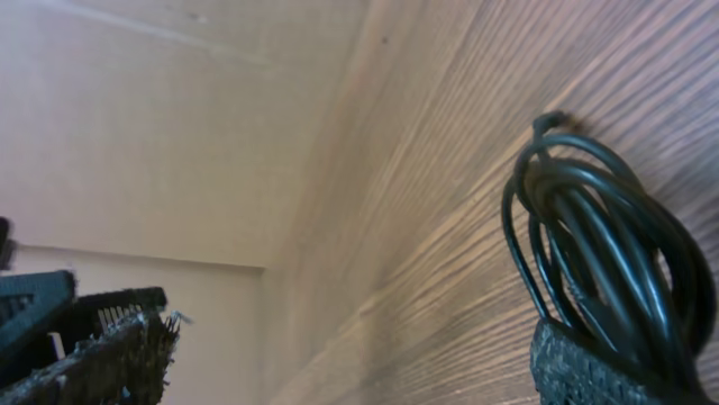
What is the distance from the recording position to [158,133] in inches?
26.05

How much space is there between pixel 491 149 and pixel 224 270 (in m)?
0.996

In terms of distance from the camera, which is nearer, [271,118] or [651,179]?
[651,179]

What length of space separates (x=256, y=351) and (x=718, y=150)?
1056 millimetres

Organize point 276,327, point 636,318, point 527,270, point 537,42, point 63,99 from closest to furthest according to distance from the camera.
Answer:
point 636,318 < point 527,270 < point 537,42 < point 63,99 < point 276,327

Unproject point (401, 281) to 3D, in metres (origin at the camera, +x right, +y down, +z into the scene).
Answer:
(0.042, 0.075, 0.340)

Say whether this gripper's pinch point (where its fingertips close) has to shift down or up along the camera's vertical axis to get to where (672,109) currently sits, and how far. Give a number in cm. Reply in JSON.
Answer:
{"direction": "up", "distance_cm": 7.3}

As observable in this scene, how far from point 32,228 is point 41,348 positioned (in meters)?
0.799

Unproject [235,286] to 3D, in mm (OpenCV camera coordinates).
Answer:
(-357, 253, 1076)

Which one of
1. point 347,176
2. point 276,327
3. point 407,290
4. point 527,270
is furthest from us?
point 276,327

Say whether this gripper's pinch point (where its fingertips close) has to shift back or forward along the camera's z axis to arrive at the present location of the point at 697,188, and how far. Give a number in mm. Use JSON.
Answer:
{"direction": "forward", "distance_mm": 45}

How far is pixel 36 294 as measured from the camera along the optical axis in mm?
175

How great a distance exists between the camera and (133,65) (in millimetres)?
556

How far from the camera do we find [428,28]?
0.350 meters

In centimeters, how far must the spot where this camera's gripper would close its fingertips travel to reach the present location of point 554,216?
8.8

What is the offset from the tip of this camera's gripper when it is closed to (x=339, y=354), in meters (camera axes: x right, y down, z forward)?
(-0.021, 0.159, 0.363)

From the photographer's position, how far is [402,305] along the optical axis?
0.332 meters

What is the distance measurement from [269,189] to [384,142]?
0.462 meters

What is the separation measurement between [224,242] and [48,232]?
395 mm

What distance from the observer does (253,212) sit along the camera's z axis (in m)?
0.870

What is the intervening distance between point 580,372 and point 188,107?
0.673m

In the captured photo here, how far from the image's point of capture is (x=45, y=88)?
1.879ft

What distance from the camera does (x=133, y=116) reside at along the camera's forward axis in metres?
0.626

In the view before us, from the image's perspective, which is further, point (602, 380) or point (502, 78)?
point (502, 78)

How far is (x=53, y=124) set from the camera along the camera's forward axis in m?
0.624

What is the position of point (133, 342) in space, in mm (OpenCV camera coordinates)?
(-49, 31, 79)

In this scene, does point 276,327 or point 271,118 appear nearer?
point 271,118
